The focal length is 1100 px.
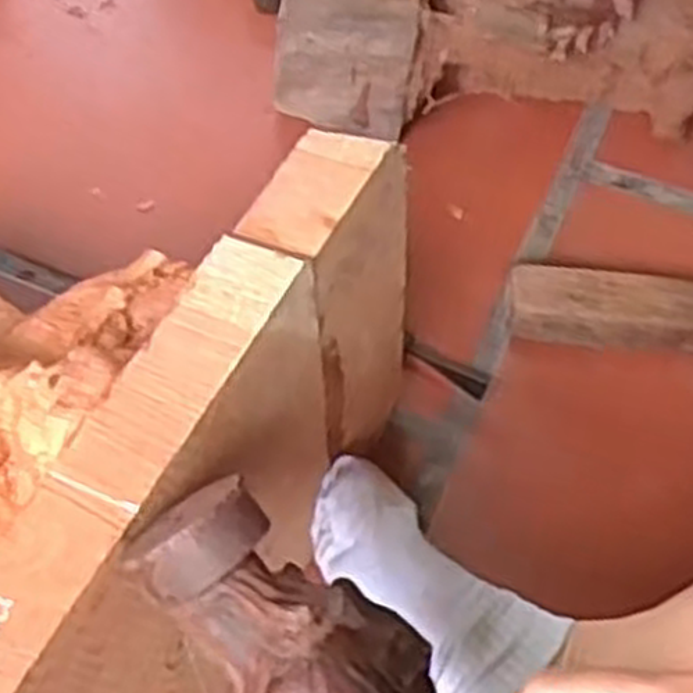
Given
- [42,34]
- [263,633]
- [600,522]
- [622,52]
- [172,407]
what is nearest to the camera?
[263,633]

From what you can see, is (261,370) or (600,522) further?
(600,522)

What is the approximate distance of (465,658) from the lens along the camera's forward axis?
53.3 centimetres

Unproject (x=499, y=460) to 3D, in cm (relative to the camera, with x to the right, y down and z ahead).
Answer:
(9.1, 6.8, 66.4)

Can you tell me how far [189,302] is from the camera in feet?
1.450

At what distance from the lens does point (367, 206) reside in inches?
19.70

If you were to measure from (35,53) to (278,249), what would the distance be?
19.01 inches

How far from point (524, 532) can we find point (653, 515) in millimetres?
72

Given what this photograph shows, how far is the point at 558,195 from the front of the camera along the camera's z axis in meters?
0.792

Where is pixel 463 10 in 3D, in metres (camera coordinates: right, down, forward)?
(0.081, -0.234, 0.766)

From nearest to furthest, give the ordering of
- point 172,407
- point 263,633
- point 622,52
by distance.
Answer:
point 263,633, point 172,407, point 622,52

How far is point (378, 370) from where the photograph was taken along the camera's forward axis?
2.012 feet

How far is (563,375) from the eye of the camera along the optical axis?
69.8 cm

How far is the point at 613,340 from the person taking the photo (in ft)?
2.338

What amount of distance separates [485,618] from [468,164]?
14.32 inches

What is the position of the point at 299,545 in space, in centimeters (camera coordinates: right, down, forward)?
(-2.6, 10.8, 60.0)

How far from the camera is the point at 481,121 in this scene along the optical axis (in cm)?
79.2

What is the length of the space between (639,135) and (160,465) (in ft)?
1.824

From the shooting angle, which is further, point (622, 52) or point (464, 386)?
point (622, 52)

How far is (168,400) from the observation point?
0.412 metres

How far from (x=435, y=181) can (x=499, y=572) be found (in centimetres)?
28.7

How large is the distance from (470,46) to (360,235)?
0.301m
